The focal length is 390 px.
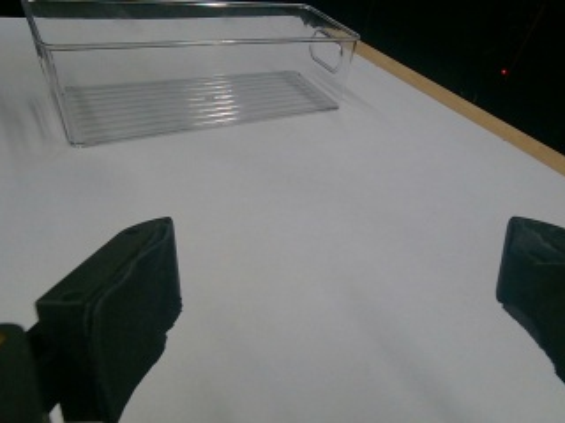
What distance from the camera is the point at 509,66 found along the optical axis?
1669 millimetres

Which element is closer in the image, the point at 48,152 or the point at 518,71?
the point at 48,152

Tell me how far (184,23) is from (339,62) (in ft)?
0.569

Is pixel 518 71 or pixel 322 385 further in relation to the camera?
pixel 518 71

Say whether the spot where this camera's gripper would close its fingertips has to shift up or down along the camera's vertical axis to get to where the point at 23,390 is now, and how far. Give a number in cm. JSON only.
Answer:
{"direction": "down", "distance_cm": 1.7}

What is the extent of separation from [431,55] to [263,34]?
1.474 metres

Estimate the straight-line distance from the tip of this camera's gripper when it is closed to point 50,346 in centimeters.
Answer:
7.3

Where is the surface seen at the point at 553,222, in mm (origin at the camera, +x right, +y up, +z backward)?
(222, -9, -301)

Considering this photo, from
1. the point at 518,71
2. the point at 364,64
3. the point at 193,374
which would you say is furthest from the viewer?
the point at 518,71

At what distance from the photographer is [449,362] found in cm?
19.6

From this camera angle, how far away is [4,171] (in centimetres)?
25.7

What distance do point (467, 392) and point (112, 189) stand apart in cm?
24.1

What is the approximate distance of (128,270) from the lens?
0.072 meters

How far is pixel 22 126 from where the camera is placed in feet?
0.975

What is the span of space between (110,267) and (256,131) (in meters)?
0.279

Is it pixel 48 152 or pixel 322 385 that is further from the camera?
pixel 48 152

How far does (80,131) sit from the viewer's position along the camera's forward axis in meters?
0.299

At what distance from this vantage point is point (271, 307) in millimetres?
207

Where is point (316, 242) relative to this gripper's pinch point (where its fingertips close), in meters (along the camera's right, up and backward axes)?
(0.008, -0.014, -0.136)

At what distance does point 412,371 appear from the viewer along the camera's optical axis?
19.0 cm

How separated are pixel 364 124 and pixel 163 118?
18.9 cm

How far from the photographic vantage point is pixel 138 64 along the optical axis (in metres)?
0.307

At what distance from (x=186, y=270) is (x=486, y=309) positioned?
0.588 ft

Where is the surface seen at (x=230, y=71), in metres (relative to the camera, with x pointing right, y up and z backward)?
(-0.054, 0.147, -0.404)

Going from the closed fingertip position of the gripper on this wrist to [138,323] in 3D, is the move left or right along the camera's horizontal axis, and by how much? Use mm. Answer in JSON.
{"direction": "left", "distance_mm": 42}

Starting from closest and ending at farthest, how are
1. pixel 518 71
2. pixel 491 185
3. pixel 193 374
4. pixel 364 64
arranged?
pixel 193 374
pixel 491 185
pixel 364 64
pixel 518 71

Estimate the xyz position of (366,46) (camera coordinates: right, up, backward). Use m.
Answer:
(0.140, 0.275, -0.630)
